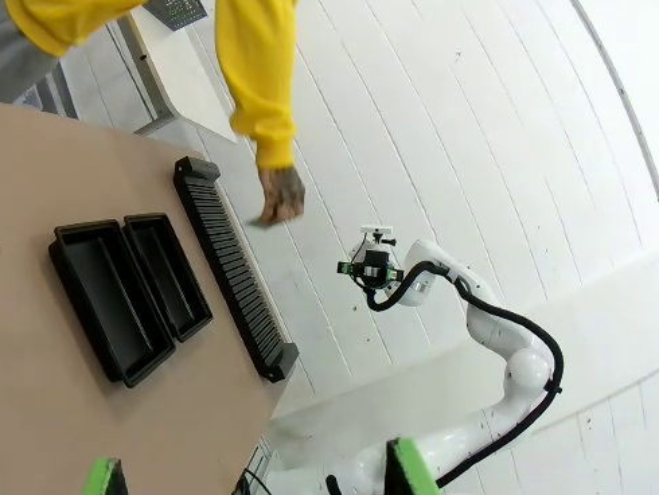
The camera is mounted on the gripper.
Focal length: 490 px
Tell me the distance from the viewpoint to the tray at pixel (97, 267). Reply in plain English.
Answer:
56.6 cm from the camera.
Estimate the actual length of the tray at pixel (97, 267). Reply in plain English.
Answer:
It's 18.6 cm long.
